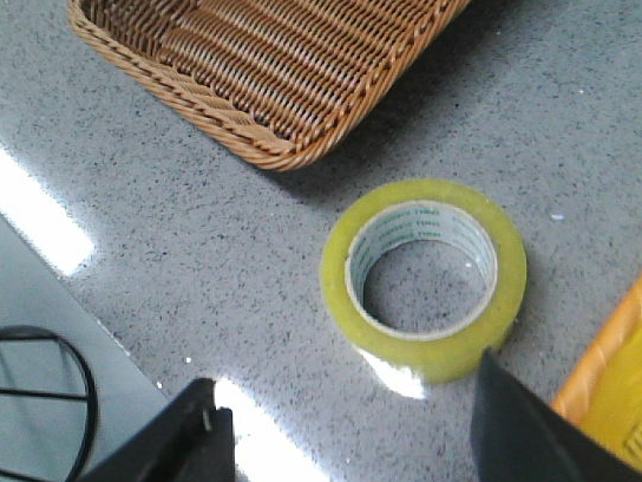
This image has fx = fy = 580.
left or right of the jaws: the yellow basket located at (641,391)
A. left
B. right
B. right

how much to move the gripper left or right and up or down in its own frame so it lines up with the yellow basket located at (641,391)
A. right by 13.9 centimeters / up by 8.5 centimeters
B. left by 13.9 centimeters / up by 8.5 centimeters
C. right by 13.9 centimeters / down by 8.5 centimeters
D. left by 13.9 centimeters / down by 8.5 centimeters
C. right by 13.9 centimeters / down by 8.5 centimeters

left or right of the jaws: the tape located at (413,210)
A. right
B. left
A. right

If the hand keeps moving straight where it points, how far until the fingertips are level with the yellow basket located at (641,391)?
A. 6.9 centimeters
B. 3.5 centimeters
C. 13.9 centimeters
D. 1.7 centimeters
C. 13.9 centimeters

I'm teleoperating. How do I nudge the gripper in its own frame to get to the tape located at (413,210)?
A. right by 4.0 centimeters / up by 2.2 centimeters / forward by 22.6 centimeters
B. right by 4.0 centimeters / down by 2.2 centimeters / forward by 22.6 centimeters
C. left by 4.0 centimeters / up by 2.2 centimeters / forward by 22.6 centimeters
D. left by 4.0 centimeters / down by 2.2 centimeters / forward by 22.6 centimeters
B. right by 4.0 centimeters / down by 2.2 centimeters / forward by 22.6 centimeters

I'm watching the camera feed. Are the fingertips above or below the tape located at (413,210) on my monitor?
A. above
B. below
B. below

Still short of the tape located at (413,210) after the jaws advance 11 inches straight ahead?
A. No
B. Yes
A. No

